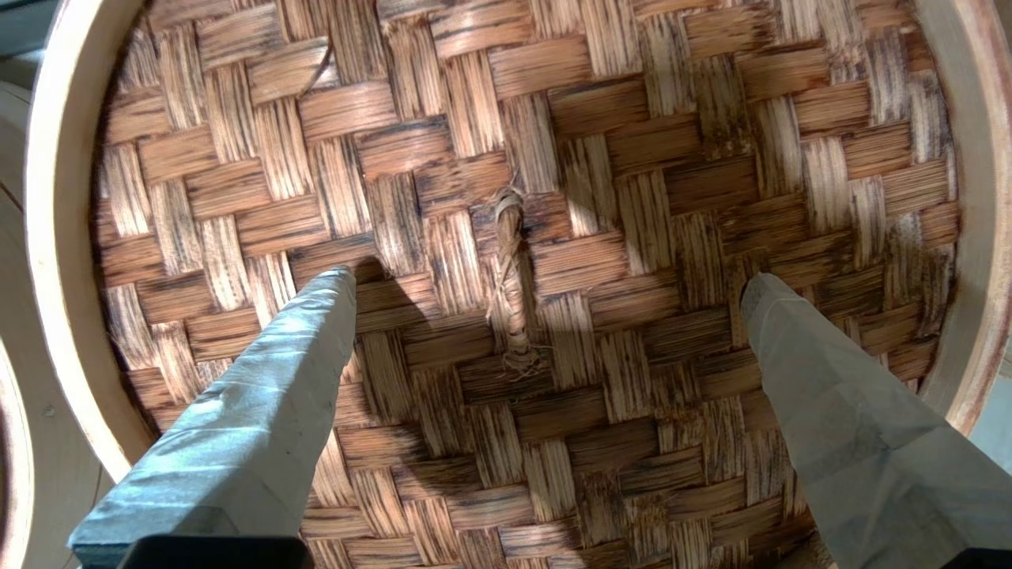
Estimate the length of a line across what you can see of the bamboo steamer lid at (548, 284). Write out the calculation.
Real size ≈ 25.6 cm
Edge pixels: (100, 284), (951, 284)
Size in the image = 951 − 100 = 851 px
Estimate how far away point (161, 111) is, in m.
0.144
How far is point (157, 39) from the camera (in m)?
0.140
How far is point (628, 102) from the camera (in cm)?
13.7
